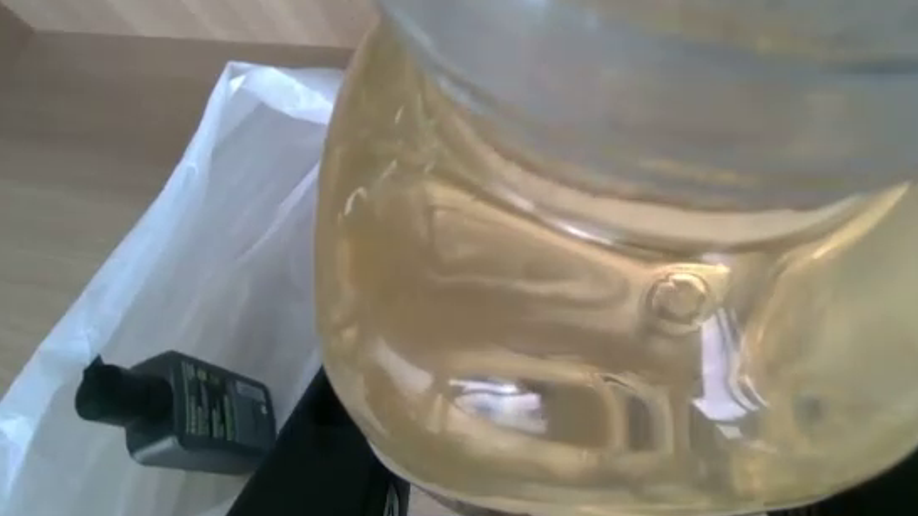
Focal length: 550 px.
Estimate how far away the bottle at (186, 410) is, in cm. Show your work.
Actual size ≈ 13.5 cm
Edge pixels: (75, 399), (273, 420)
Apparent size = sqrt((273 - 75)^2 + (420 - 399)^2) = 199 px
Depth = focal length * actual size / apparent size = 550 * 13.5 / 199 = 37.3 cm
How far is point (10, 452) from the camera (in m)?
0.30
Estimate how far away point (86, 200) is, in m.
0.57
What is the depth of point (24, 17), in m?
0.69
